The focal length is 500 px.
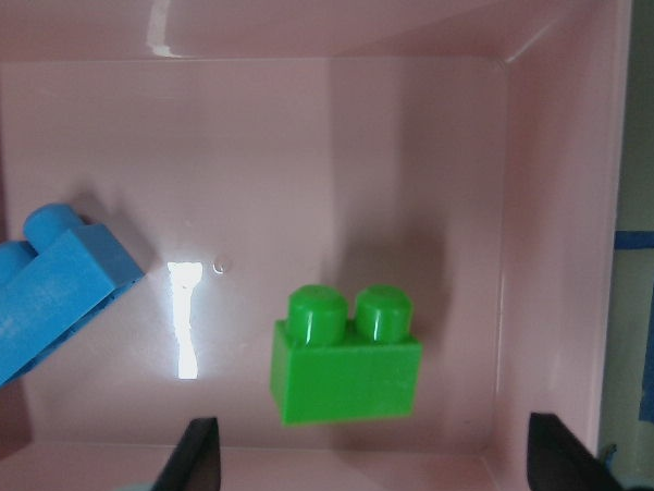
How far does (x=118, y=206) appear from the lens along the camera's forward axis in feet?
0.912

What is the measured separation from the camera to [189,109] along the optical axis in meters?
0.268

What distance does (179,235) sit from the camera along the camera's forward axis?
278mm

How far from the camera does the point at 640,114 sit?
25.6cm

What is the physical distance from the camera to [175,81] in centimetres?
26.6

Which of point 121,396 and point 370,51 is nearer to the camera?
point 370,51

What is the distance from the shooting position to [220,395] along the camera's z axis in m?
0.291

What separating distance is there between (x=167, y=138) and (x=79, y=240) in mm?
69

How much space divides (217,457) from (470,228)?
0.178m

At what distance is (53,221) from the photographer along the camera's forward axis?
0.256 m

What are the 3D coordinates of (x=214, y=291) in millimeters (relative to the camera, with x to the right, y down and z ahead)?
(-62, 25, 282)

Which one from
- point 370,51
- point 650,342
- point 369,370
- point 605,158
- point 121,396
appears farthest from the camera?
point 121,396

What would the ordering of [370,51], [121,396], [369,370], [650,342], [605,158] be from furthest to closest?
[121,396] → [650,342] → [370,51] → [369,370] → [605,158]

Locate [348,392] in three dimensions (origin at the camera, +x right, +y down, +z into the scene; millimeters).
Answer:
(9, 60, 206)

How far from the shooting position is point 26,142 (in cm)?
27.6

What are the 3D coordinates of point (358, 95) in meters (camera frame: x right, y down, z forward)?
(0.016, -0.078, 0.261)

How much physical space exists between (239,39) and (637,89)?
7.98 inches

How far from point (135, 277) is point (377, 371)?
0.145 metres

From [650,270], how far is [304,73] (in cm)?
21.3

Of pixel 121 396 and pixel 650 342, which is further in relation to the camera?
pixel 121 396

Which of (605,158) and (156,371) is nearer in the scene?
(605,158)

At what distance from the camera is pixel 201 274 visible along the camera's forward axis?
28.1 cm
